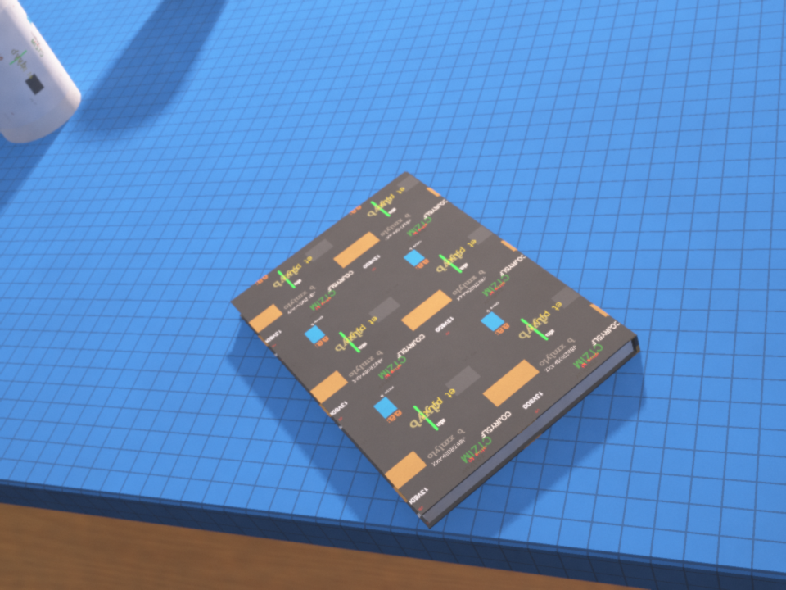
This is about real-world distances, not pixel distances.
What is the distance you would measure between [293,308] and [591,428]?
0.175m

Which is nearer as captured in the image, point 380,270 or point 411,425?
point 411,425

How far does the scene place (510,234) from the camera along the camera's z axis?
1.711ft

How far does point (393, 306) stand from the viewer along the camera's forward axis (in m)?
0.496

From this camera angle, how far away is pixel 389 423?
44.9cm

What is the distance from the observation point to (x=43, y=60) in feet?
2.381

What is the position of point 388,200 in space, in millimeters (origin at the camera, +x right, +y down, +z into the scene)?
(-3, -54, 551)

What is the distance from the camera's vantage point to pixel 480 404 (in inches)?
17.31

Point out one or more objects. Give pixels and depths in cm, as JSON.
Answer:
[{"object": "book", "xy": [431, 342], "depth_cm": 47.3}]

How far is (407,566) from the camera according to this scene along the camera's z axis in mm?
1191

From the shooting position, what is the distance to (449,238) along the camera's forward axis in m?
0.516

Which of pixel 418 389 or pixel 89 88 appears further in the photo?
pixel 89 88

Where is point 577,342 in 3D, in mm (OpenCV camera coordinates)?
(85, 22, 445)

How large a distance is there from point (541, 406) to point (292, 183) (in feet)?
0.831

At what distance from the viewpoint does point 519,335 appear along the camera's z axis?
1.503 feet

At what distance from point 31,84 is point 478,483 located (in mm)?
487

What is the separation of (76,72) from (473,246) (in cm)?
44.9
